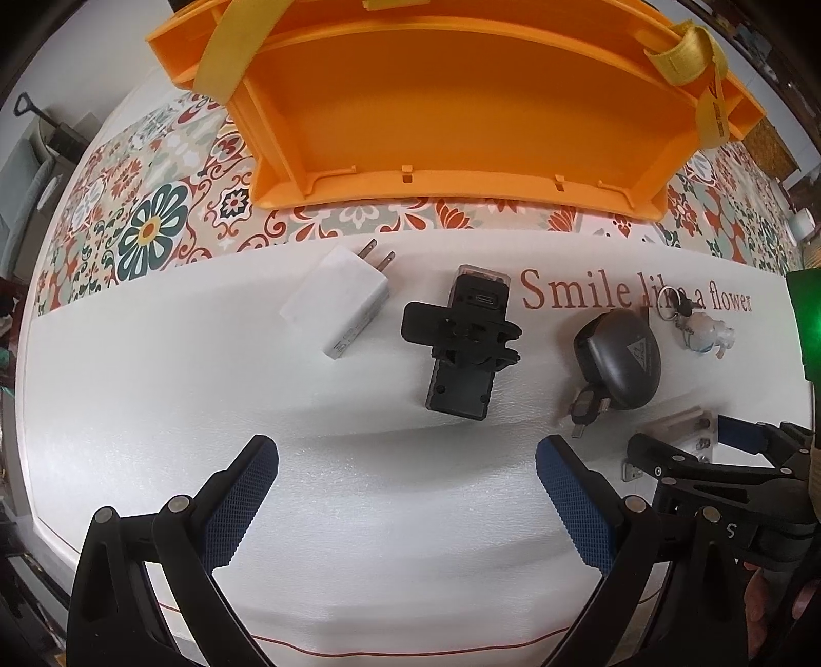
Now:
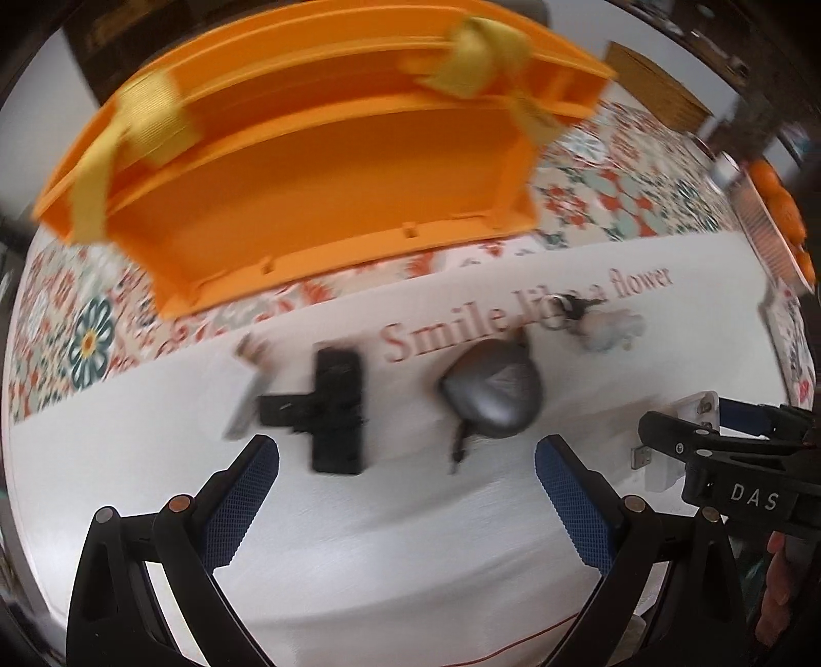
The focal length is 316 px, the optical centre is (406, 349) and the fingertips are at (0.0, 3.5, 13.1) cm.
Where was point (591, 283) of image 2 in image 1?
[696, 288]
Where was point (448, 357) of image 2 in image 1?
[582, 317]
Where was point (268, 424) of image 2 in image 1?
[407, 339]
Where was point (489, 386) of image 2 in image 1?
[628, 353]
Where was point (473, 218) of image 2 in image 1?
[616, 193]
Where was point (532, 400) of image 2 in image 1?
[654, 378]
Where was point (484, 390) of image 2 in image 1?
[620, 357]
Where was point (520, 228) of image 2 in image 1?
[649, 215]
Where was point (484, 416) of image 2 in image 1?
[616, 383]
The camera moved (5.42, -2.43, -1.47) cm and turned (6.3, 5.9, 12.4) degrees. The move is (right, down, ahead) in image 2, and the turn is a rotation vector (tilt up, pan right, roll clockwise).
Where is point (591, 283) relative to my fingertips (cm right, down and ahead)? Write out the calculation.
Same point in image 1: (696, 288)
Lens distortion: too large to triangulate
Depth by eye ≈ 21.1 cm
Right of the camera ≈ 14.3 cm
Down from the camera ≈ -5.0 cm
Offset = (right, down, depth) - fingertips = (14.3, -5.0, 21.1) - (0.0, 3.5, 13.1) = (14.3, -8.5, 8.0) cm
Would closing now pinch that exact spot? no
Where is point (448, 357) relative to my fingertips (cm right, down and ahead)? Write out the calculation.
Same point in image 1: (582, 317)
Lens distortion: too large to triangulate
Depth by eye ≈ 19.0 cm
Right of the camera = (x - centre x) · depth / focal length = (448 - 406) · 19.0 / 316 = 2.5 cm
Down from the camera = (y - centre y) · depth / focal length = (357 - 349) · 19.0 / 316 = 0.5 cm
Offset = (right, down, depth) - fingertips = (2.5, 0.5, 19.0) - (0.0, 3.5, 13.1) = (2.5, -3.0, 5.9) cm
Would closing now pinch that exact spot? no
